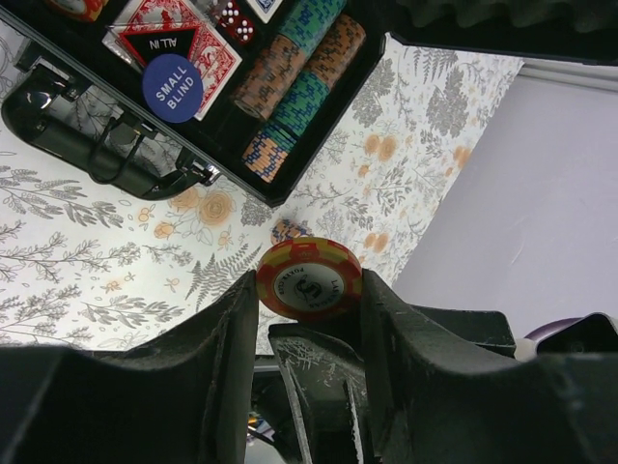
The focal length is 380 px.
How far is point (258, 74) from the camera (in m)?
0.325
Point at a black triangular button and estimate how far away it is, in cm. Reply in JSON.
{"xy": [149, 43], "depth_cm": 26.1}
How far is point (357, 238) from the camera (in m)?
0.619
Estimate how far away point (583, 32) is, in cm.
28.4
